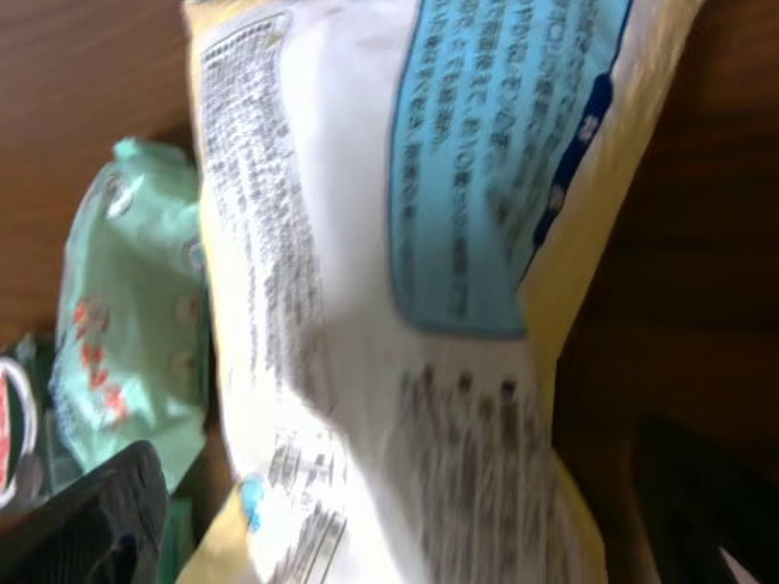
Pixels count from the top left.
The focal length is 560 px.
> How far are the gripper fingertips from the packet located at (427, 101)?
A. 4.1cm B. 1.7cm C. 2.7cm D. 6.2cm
D. 6.2cm
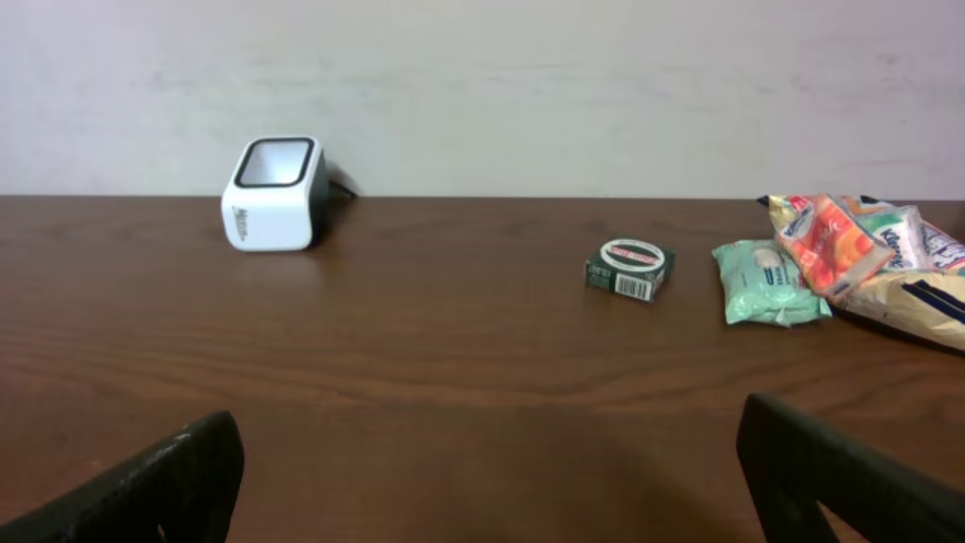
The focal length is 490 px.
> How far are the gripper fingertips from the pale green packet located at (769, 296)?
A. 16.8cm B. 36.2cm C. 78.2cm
B. 36.2cm
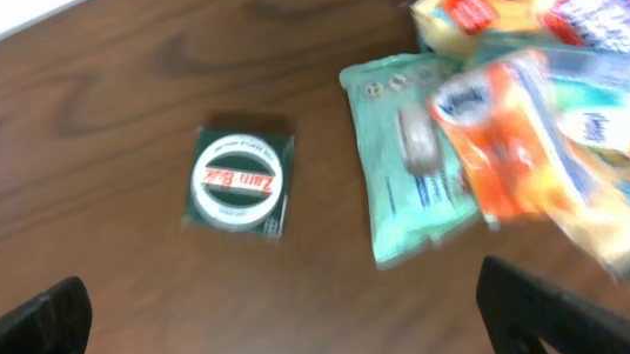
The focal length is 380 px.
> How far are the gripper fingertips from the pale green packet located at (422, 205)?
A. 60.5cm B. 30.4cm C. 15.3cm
C. 15.3cm
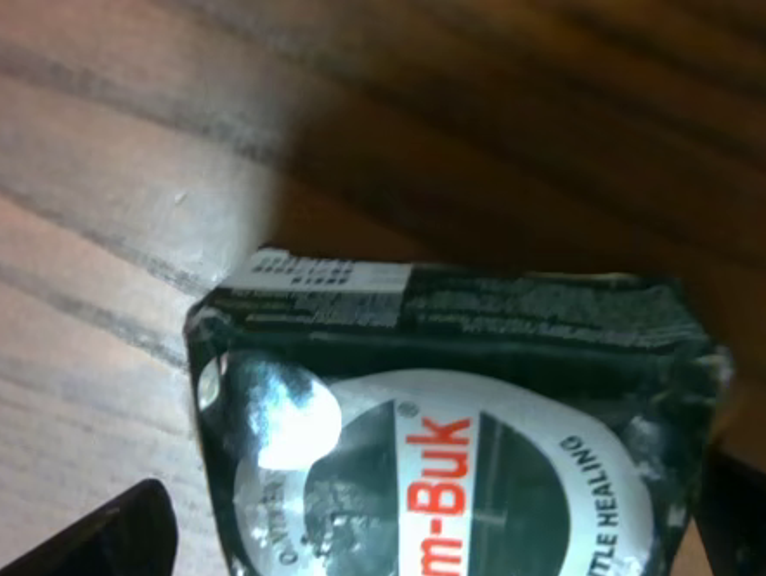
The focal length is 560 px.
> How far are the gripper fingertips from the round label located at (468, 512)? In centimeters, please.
2.6cm
